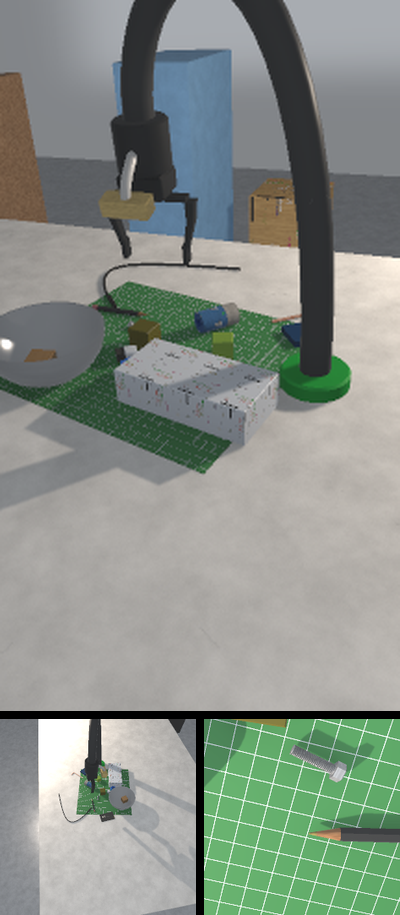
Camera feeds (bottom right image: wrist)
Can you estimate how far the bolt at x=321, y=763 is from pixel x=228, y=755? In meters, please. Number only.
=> 0.050
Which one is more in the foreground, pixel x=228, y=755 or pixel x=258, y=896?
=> pixel x=228, y=755
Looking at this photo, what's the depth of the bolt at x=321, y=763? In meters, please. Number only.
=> 0.189
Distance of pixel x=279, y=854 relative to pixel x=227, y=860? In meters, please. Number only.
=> 0.031
